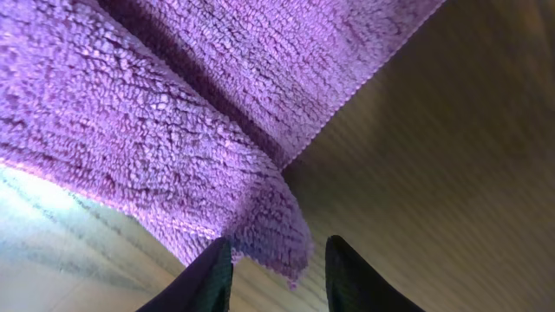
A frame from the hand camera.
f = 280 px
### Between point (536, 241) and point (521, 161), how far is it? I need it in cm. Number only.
5.0

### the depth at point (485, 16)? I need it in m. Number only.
0.108

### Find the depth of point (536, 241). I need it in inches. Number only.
5.8

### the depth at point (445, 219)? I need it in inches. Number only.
5.3

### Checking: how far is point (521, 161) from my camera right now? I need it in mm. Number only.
130

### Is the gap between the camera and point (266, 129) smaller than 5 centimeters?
Nope

